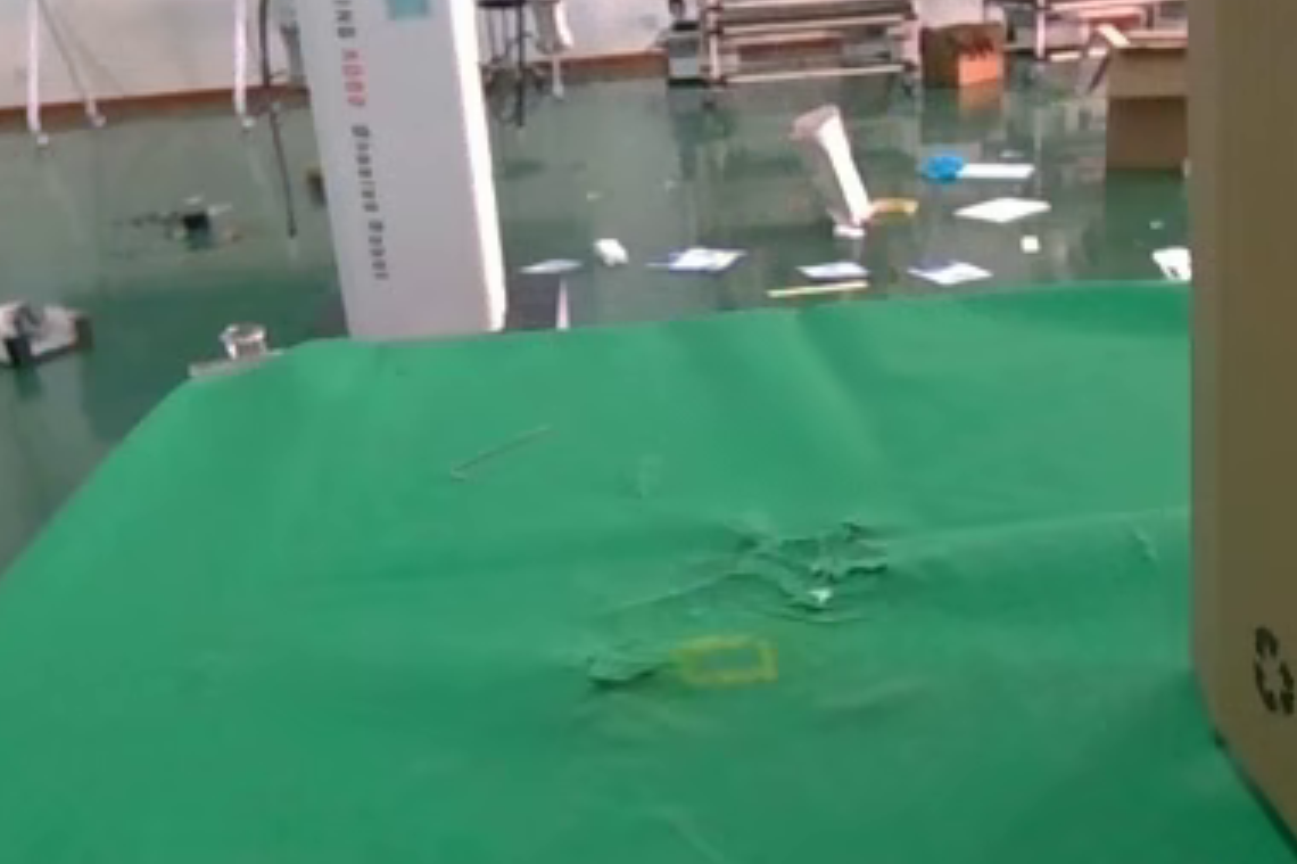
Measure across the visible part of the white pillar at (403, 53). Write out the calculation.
Real span: about 34.5 cm
Edges: (305, 67), (477, 43)
Span in the image = sqrt((477 - 305)^2 + (67 - 43)^2) = 174 px
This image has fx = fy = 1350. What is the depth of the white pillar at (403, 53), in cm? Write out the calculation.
Distance = focal length * real span / span in the image = 1350 * 34.5 / 174 = 267.7 cm
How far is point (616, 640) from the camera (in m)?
0.529
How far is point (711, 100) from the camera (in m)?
5.511
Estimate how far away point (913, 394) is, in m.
0.734
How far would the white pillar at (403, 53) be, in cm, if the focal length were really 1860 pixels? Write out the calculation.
Distance = focal length * real span / span in the image = 1860 * 34.5 / 174 = 368.8 cm
